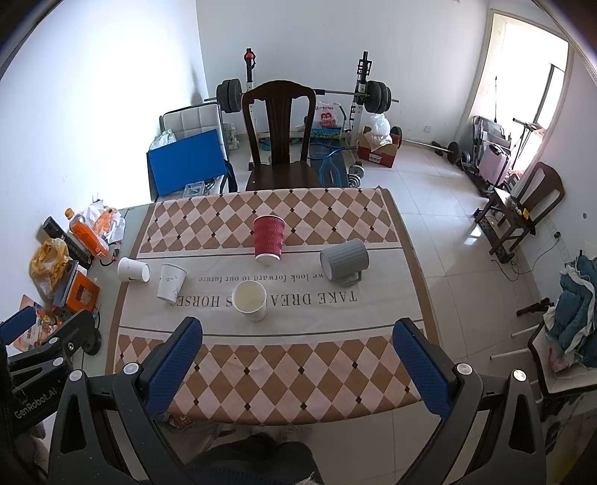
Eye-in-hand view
How far away from the viewer does the spot at (x=237, y=164) sit? Answer in a sentence.
Seen from the camera, the spot at (x=237, y=164) lies at a depth of 82.7 inches.
How far does the camera sit from the spot at (x=255, y=107)? Tell me briefly.
The spot at (x=255, y=107) sits 77.7 inches from the camera.
Find the difference in distance from the camera, the spot at (x=404, y=428) versus the spot at (x=99, y=240). Answer in a sentence.
From the viewpoint, the spot at (x=404, y=428) is farther than the spot at (x=99, y=240) by approximately 11.0 inches.
Range to the spot at (x=172, y=137)? Answer in a sentence.
Relative to the camera, the spot at (x=172, y=137) sits at a depth of 45.0 inches.
Compute the depth of the spot at (x=178, y=218) in camera coordinates. Answer in a sentence.
In this image, the depth of the spot at (x=178, y=218) is roughly 28.1 inches.
I'd like the distance from the camera to the spot at (x=481, y=203). Answer in a sentence.
In this image, the depth of the spot at (x=481, y=203) is roughly 74.6 inches.
